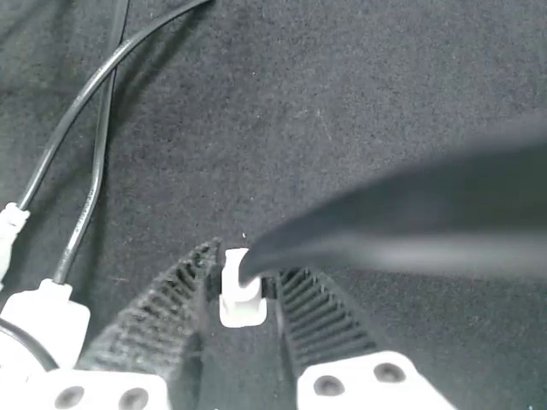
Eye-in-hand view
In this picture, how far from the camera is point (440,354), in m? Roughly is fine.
Approximately 0.16 m
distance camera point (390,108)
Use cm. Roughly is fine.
Approximately 17 cm
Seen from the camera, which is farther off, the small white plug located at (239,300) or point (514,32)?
Point (514,32)
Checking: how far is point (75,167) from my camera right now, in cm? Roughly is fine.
Approximately 17 cm
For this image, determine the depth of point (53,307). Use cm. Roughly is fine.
Approximately 15 cm
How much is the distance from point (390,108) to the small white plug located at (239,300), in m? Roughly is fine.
Approximately 0.10 m
